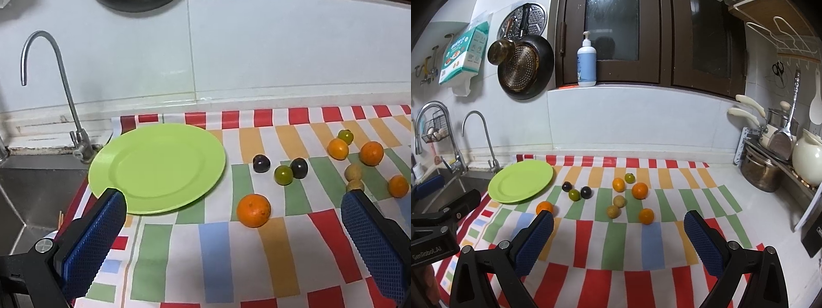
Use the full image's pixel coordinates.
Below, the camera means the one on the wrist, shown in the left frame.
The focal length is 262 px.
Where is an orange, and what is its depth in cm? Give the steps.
Position in the image: (254, 210)
Edges: (236, 208), (270, 214)
Size in the image = √((270 − 236)² + (214 − 208)²) = 35 px
True size ≈ 4.0 cm
Distance = focal length × true size / size in the image = 262 × 4.0 / 35 = 29.9 cm
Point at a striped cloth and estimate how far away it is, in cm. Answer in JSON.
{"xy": [220, 257], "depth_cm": 26.2}
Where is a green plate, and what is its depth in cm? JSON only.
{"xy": [158, 166], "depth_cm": 40.2}
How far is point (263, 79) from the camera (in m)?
0.52
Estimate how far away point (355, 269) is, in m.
0.23
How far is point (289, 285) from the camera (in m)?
0.23
